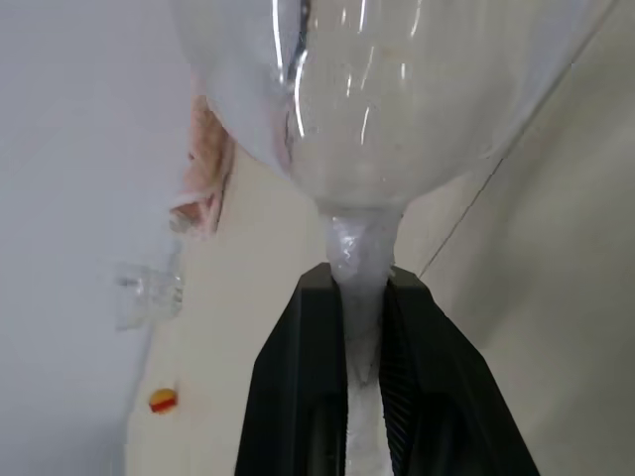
Which object, the point at (194, 157) or the point at (581, 214), has more distance to the camera?
point at (194, 157)
Please tell me the depth of the point at (583, 432) as seen from the camera. [inches]
3.4
I need the actual distance from the point at (431, 257) to the point at (609, 83), not the on-screen one. [inches]
2.7
At what distance from the camera does the point at (431, 257) appear, in inches?
5.4
What's the depth to the point at (271, 371), in inches?
2.5
How far does the camera sit from the point at (401, 318), in inches?
2.8
Compute the depth of the point at (609, 83) in camera coordinates. [inches]
3.5
Determine the distance from the point at (583, 432) to the point at (401, 318). [inches]
2.1
